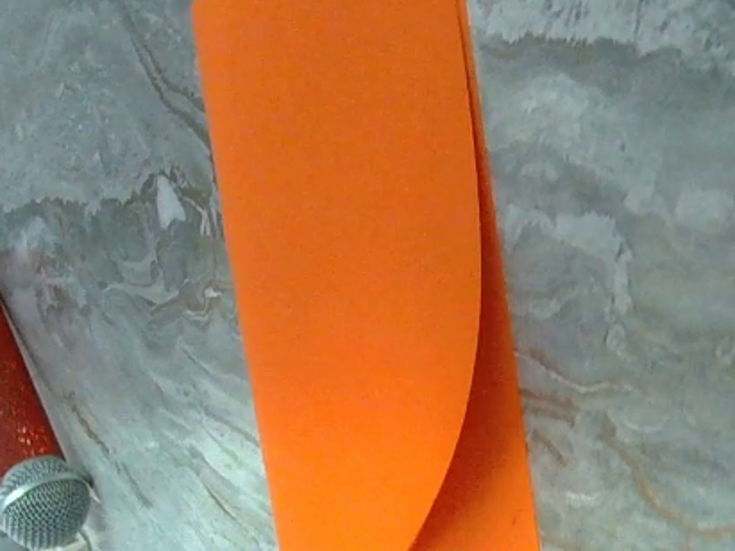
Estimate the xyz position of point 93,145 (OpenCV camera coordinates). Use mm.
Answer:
(-111, -52, 288)

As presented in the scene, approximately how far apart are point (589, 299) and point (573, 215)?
1.4 centimetres

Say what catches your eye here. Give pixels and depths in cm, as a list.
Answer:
- sheet [349, 290]: 16.7 cm

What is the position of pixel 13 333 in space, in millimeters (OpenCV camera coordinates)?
(-253, 42, 496)

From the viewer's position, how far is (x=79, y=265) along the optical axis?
0.34m

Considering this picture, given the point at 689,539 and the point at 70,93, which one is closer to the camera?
the point at 689,539

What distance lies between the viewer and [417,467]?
15.9cm

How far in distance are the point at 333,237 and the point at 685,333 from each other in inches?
3.41

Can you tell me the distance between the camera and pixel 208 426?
0.25 m

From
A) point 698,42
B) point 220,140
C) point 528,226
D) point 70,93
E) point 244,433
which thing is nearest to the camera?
point 698,42

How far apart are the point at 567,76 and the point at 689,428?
0.06m

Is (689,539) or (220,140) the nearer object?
(689,539)

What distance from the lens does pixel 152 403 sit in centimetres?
29.7

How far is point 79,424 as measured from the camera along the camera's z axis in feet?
1.33

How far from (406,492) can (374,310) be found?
0.146ft

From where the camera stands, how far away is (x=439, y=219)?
14.0 cm

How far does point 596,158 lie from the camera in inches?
4.38

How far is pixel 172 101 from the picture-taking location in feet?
0.73
